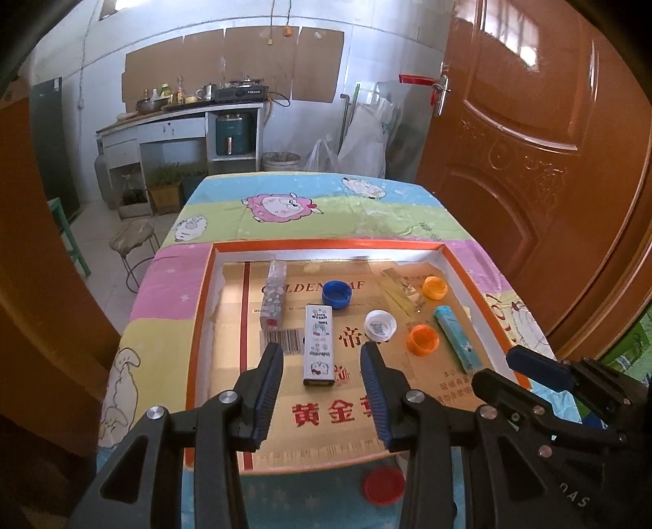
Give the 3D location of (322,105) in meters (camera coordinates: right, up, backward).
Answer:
(-0.009, 1.378, -1.561)

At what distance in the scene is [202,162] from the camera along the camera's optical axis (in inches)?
58.76

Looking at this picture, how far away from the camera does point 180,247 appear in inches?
11.65

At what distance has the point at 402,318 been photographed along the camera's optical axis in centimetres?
25.3

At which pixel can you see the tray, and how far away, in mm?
(324, 248), 292 mm

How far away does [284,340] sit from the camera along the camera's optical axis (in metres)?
0.219

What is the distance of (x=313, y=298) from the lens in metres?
0.259

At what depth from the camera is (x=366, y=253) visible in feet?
1.007

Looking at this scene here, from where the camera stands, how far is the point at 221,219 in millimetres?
357

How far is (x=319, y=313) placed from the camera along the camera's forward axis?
0.230 m

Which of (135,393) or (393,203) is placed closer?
(135,393)

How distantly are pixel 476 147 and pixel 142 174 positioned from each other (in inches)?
74.36

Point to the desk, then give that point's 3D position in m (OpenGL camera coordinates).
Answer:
(170,284), at (-0.174, 0.000, -0.248)

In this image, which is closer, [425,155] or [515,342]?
[515,342]

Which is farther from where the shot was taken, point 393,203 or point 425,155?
point 425,155

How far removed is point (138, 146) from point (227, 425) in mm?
1829

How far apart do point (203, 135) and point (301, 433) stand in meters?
1.626

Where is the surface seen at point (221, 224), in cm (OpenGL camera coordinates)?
(-15.2, 9.0, -34.6)

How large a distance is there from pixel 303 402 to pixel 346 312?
10.2 cm
